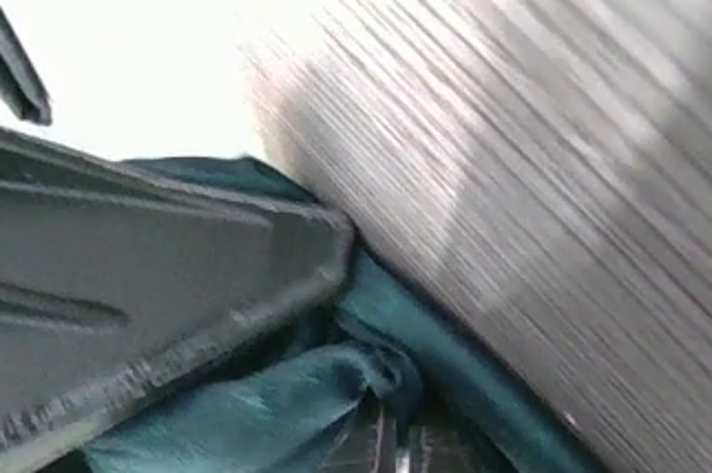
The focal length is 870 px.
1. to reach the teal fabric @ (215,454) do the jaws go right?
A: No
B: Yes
A
